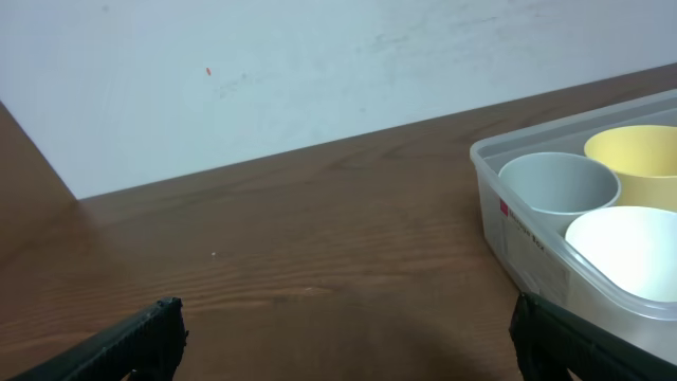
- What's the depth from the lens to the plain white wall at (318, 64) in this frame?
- Looking through the camera, the plain white wall at (318, 64) is about 52.8 centimeters away.
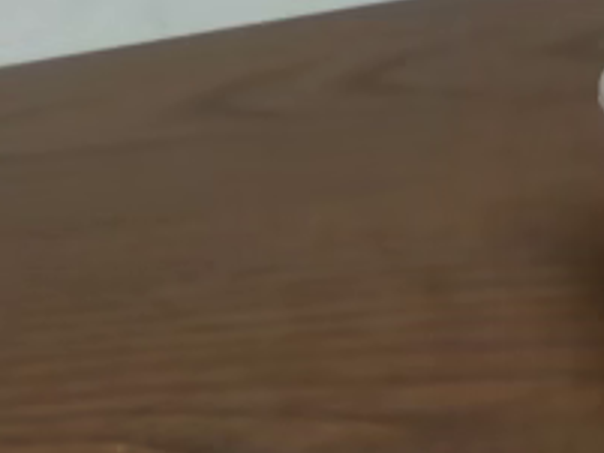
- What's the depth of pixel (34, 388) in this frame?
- Looking through the camera, pixel (34, 388) is about 36.1 centimeters away.
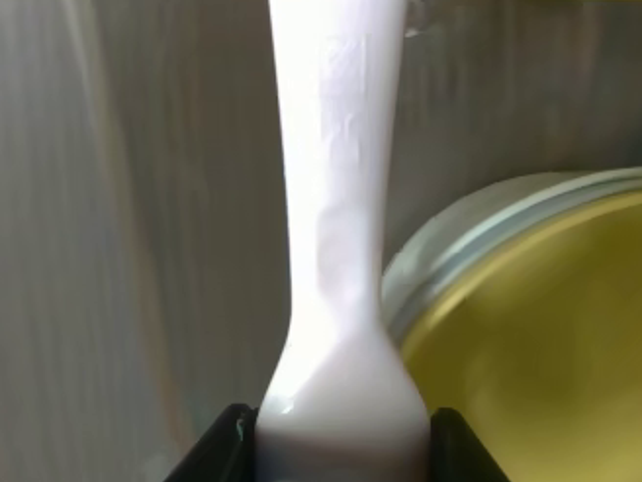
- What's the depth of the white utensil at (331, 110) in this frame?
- Looking through the camera, the white utensil at (331, 110) is about 7.4 centimeters away.
